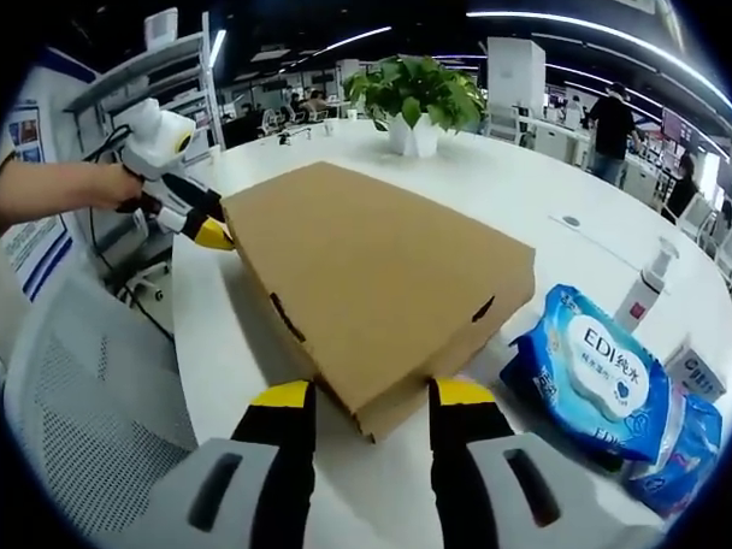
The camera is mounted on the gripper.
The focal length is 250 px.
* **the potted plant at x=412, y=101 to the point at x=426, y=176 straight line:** 18.0 centimeters
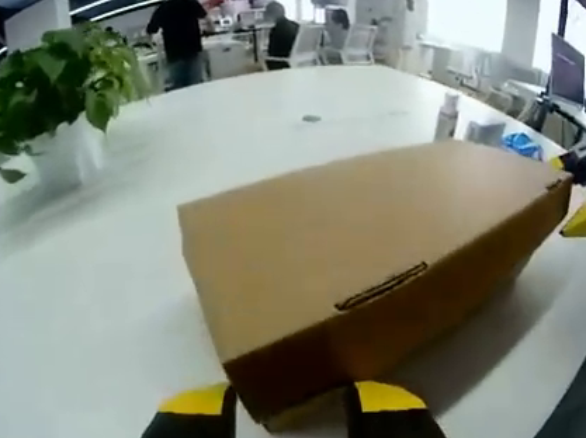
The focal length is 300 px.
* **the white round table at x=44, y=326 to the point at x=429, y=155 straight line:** 40.7 centimeters
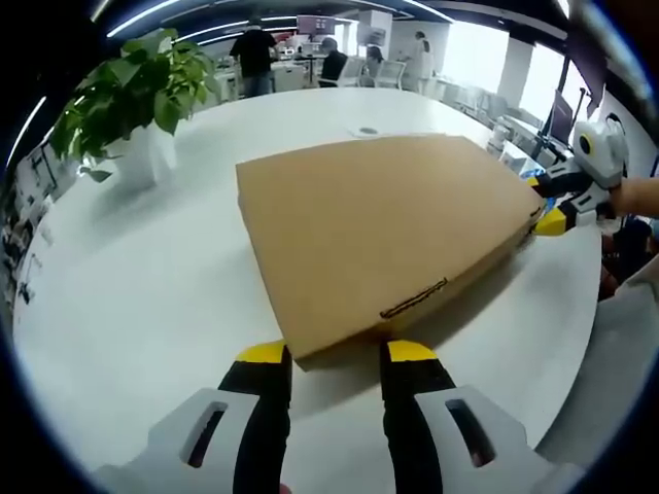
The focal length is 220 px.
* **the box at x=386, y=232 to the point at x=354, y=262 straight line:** 2.7 centimeters
